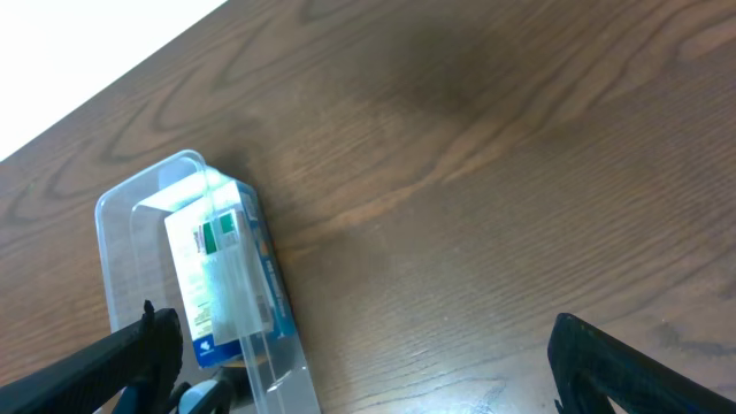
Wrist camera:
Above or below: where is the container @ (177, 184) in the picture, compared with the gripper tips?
Above.
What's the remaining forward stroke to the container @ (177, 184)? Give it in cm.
27.4 cm.
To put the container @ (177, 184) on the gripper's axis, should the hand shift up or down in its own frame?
Down.
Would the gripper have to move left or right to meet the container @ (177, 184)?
Left.
